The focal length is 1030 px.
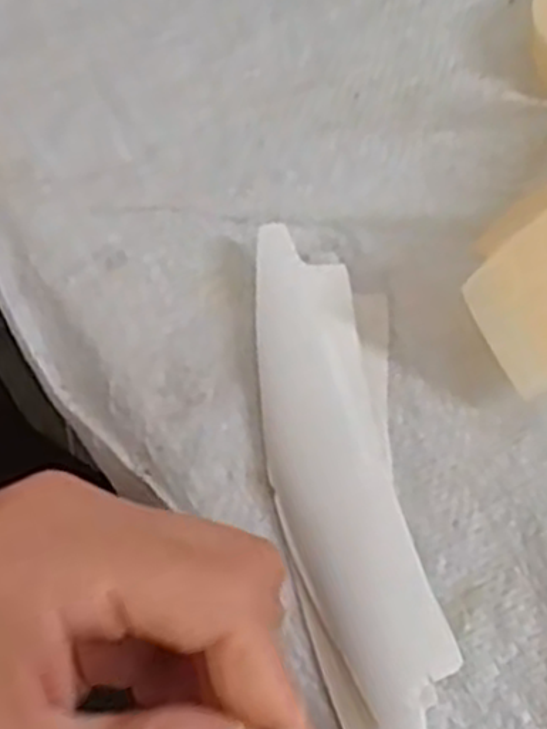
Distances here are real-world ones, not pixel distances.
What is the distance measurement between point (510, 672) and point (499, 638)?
10mm

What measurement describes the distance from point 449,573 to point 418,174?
5.34 inches

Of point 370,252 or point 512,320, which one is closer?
point 512,320

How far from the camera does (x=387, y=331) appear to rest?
12.92 inches

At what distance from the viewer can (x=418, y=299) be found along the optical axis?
0.332 m

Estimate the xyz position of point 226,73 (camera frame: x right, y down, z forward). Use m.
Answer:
(-0.015, -0.102, 0.379)

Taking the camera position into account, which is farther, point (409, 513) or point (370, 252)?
point (370, 252)

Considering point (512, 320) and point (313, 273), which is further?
point (313, 273)

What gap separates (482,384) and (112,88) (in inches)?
6.61

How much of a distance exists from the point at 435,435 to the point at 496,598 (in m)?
0.054

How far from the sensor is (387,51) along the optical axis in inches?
14.80

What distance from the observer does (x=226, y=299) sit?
33.8cm

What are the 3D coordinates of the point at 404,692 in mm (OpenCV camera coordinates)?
(35, 89, 269)

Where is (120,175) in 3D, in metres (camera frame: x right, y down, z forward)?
(-0.050, -0.063, 0.364)

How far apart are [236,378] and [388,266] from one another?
0.063 metres

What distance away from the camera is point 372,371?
12.61 inches

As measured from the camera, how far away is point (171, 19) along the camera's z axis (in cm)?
39.0

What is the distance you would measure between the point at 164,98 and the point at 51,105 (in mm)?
39

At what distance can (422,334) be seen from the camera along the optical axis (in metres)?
0.327

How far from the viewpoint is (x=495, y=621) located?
28.9cm

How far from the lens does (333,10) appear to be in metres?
0.387
